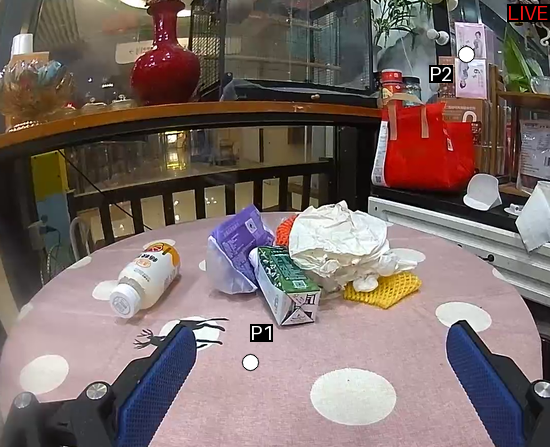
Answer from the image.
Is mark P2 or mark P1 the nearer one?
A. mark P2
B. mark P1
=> B
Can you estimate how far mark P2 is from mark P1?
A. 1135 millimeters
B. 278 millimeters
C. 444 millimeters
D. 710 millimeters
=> A
